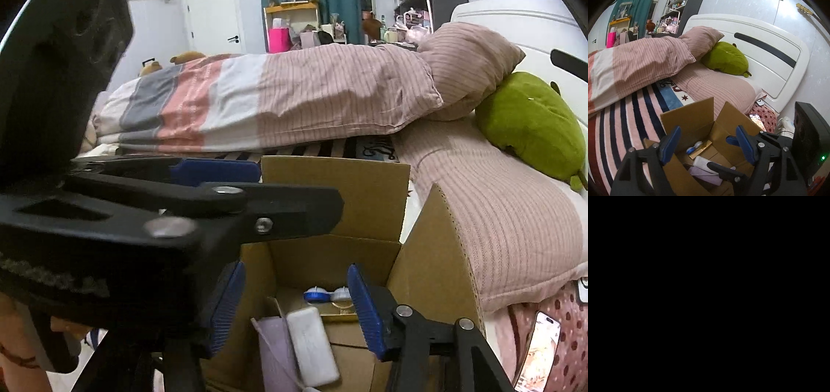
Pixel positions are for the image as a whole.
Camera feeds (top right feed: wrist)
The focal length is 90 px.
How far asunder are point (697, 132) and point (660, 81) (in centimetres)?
43.6

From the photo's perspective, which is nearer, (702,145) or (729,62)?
(702,145)

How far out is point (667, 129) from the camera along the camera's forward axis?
0.157 meters

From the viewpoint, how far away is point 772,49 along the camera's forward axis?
45.0cm

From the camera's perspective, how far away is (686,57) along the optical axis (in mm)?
394

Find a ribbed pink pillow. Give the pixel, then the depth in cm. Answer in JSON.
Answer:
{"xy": [721, 90], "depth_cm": 41.2}

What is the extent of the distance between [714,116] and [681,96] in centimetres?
19.9

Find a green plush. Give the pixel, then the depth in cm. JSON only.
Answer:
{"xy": [725, 58], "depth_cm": 52.5}

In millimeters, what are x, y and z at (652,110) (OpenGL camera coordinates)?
(-238, -37, -340)

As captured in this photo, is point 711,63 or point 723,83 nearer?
point 723,83

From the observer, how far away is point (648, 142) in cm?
10.9

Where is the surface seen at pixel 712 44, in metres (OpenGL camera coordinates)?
(0.026, 0.376, -0.518)

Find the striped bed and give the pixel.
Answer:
[625,120]

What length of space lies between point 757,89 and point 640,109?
0.642 m

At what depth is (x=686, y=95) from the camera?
469mm

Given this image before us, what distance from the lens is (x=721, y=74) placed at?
56.6 centimetres

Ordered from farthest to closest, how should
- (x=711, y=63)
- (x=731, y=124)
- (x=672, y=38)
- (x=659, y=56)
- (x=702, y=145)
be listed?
(x=711, y=63), (x=672, y=38), (x=659, y=56), (x=702, y=145), (x=731, y=124)

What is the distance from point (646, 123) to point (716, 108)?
0.286m

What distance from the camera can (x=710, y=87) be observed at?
0.433 metres

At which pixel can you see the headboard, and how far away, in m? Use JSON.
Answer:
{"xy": [769, 60], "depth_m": 0.486}

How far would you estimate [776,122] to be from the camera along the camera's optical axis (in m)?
0.470
